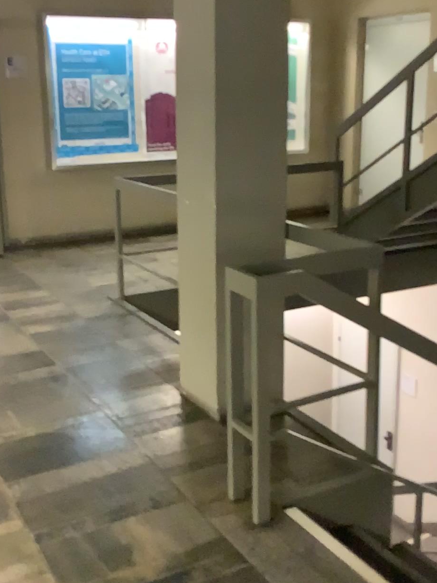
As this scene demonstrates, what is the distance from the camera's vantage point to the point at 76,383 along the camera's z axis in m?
3.91

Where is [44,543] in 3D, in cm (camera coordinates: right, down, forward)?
(-59, 85, 257)

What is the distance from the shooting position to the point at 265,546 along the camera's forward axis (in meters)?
2.57

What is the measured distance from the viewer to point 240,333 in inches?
111

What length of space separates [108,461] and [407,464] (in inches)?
67.1

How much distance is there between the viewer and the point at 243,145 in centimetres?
323

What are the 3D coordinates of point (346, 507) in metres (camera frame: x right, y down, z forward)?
(0.50, 0.84, 2.98)

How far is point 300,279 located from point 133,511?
104cm

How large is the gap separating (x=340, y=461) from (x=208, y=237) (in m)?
1.11

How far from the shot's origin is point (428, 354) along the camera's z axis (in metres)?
2.92

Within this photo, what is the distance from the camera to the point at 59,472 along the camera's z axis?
3.02m

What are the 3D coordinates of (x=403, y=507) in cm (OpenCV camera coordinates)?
(88, 103, 366)

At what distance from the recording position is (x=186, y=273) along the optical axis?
3.50 metres

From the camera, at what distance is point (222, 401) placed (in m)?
3.37

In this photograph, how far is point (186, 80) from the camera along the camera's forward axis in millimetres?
3158

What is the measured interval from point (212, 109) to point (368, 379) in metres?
1.32
